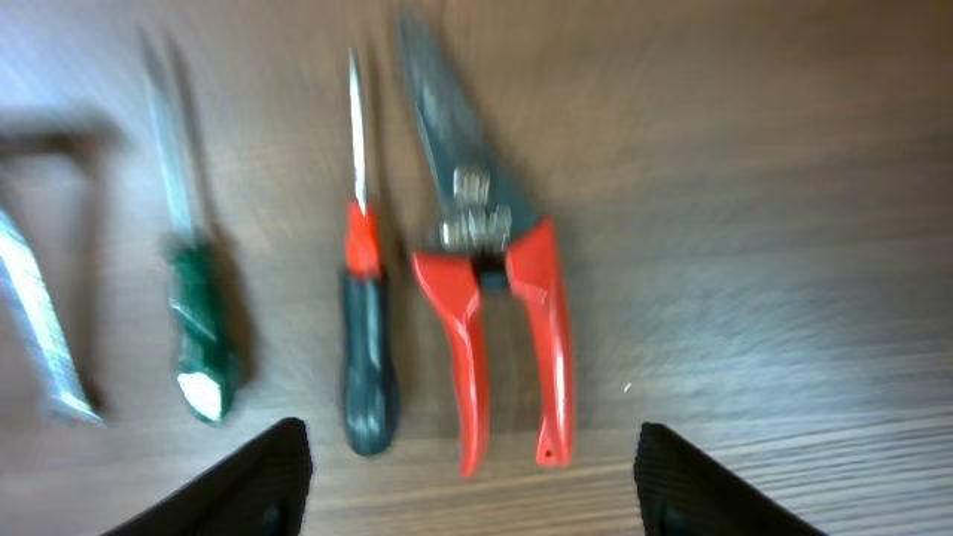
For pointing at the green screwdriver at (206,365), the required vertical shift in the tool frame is down.
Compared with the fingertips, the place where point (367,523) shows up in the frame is lower.
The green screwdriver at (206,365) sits 124 mm from the gripper's fingertips.
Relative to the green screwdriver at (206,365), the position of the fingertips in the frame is lower.
